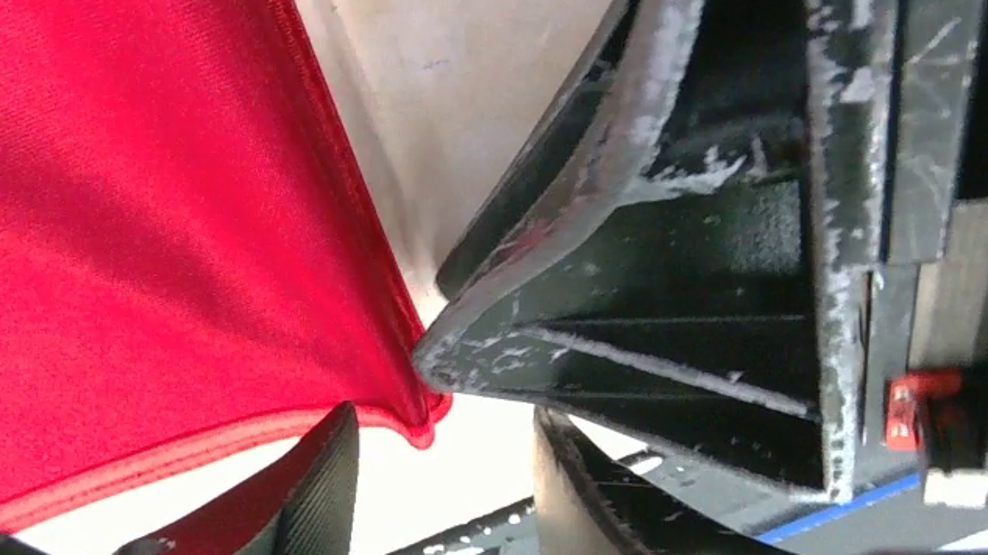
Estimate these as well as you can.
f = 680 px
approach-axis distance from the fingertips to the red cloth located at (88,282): 17 millimeters.
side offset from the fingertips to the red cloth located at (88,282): Left by 75 millimeters.
